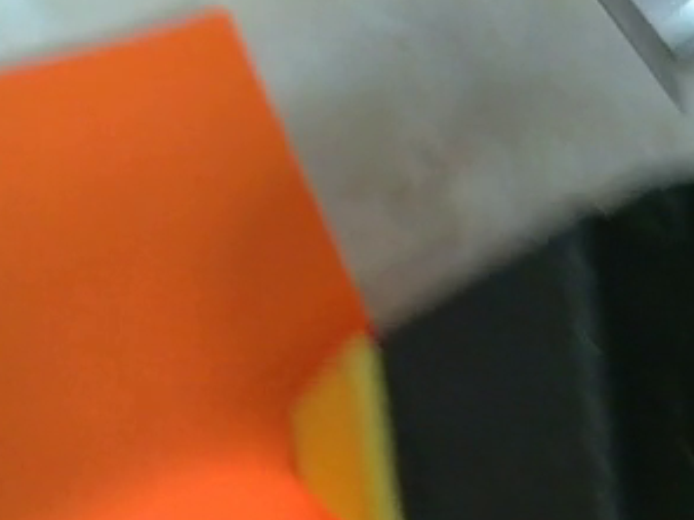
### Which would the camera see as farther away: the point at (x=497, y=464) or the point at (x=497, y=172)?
Of the point at (x=497, y=464) and the point at (x=497, y=172), the camera is farther from the point at (x=497, y=172).

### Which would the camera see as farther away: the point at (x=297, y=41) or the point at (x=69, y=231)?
Of the point at (x=297, y=41) and the point at (x=69, y=231), the camera is farther from the point at (x=297, y=41).

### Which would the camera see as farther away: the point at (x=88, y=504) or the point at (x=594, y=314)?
Of the point at (x=88, y=504) and the point at (x=594, y=314), the camera is farther from the point at (x=88, y=504).

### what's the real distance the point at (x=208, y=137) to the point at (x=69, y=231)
The real-world distance between the point at (x=208, y=137) and the point at (x=69, y=231) is approximately 3.3 cm.

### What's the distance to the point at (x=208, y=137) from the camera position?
The z-distance from the camera to the point at (x=208, y=137) is 18.6 cm.

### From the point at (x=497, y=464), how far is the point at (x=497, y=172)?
Straight-line distance, the point at (x=497, y=464) to the point at (x=497, y=172): 10.5 cm.

